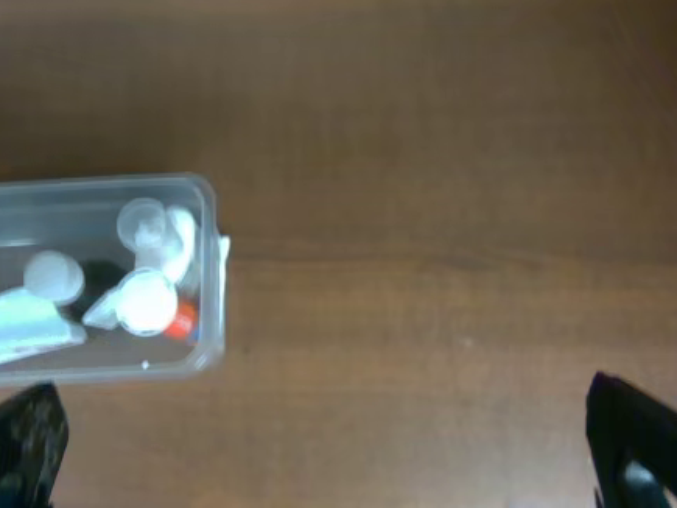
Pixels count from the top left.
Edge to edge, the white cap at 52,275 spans 3.5 cm.
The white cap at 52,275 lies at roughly 31.1 cm from the camera.
